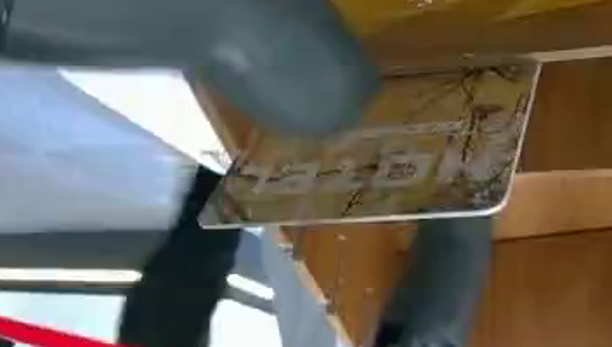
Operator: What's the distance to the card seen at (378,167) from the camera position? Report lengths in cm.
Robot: The card seen at (378,167) sits about 11.9 cm away.
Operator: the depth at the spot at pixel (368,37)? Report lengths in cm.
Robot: That's 14.4 cm.
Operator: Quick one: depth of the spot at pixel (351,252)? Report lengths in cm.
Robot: Approximately 21.5 cm.
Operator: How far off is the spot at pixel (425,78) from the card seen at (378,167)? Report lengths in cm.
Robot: About 2.5 cm apart.
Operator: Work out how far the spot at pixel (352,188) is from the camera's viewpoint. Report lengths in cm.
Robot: 11.7 cm.
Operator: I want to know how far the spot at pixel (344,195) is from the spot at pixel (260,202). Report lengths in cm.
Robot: Straight line: 1.4 cm.
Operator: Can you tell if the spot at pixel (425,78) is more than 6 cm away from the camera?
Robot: Yes
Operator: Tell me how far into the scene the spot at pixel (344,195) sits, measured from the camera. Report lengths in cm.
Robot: It's about 11.7 cm away.
